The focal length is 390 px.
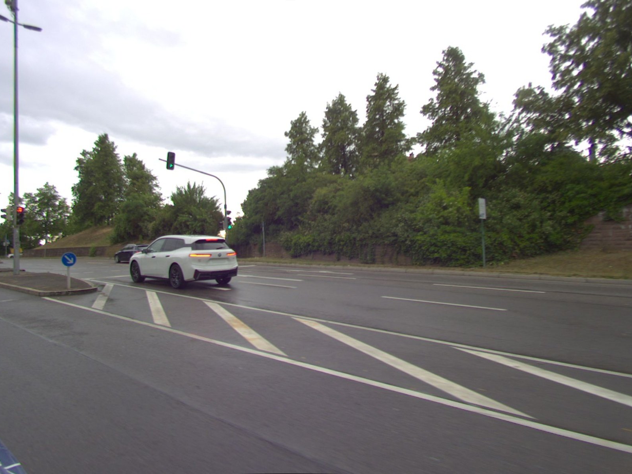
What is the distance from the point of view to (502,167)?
67.9 feet

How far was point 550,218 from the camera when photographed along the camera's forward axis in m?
17.3

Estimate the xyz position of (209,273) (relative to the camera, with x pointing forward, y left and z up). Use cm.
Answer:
(1192, 327, -108)

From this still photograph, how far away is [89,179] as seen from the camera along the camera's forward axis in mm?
60888

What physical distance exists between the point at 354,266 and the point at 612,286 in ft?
33.1

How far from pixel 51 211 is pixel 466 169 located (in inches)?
3030

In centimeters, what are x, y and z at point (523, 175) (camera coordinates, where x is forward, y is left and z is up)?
(1850, -942, 269)

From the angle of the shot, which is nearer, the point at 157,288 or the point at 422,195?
the point at 157,288

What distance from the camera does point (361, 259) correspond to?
20.9 m

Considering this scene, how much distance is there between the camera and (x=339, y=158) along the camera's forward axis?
41.8m

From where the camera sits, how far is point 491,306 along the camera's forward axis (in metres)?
8.85

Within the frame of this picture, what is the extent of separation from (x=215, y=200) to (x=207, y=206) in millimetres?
2251

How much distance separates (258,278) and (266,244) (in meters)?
16.5

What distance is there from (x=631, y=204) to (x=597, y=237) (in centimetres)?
160

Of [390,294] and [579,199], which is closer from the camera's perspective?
[390,294]

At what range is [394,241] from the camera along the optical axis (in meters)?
19.3

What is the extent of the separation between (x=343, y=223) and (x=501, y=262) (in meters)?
8.33

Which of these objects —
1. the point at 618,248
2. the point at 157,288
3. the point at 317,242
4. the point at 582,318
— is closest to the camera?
the point at 582,318

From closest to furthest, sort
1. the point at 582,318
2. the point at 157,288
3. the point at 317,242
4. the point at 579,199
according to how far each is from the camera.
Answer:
the point at 582,318
the point at 157,288
the point at 579,199
the point at 317,242

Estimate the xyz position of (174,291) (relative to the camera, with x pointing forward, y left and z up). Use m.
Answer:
(11.76, 4.30, -1.60)

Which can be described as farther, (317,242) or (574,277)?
(317,242)

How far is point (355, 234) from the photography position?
21.9m

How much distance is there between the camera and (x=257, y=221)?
3348cm
